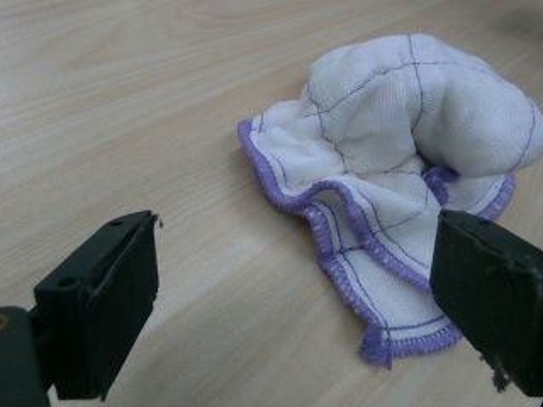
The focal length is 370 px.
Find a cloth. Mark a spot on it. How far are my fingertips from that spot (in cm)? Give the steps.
Where the fingertips would meet: at (297, 228), depth ≈ 11.4 cm
Cloth: at (408, 134), depth ≈ 14.3 cm
Ahead = object depth - fingertip depth = 14.3 - 11.4 = 2.9 cm
Right of the fingertips ≈ 4.5 cm
Down from the fingertips ≈ -3.4 cm
Straight-line distance = √(ahead² + right² + down²) = √(2.9² + 4.5² + (-3.4)²) = 6.3 cm
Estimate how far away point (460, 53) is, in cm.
14.9
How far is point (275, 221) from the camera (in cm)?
15.5
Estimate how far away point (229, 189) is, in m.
0.159
